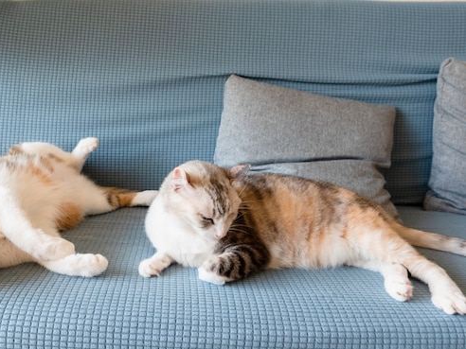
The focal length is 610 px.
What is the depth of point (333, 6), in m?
1.433
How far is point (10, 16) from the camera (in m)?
1.400
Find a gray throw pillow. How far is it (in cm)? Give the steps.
Pixel: (306, 136)
Endpoints: (223, 113), (389, 159)
Size in the image = sqrt((389 - 223)^2 + (159 - 113)^2) = 172 px
Actual size ≈ 37.0 cm
Distance from the camera = focal length * actual size / size in the image = 610 * 37.0 / 172 = 131.2 cm
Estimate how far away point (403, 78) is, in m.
1.401
